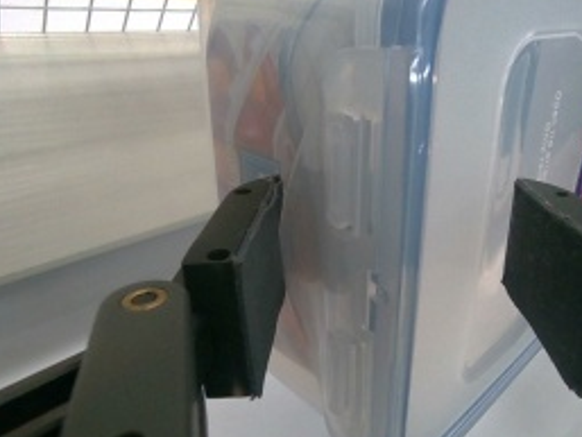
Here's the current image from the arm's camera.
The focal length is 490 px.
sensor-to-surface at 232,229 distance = 8.9 cm
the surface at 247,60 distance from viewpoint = 12.0 cm
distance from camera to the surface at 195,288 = 8.0 cm
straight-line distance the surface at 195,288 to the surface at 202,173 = 26.5 cm
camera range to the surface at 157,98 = 35.8 cm
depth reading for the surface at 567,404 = 38.2 cm
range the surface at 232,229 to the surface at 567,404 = 41.1 cm
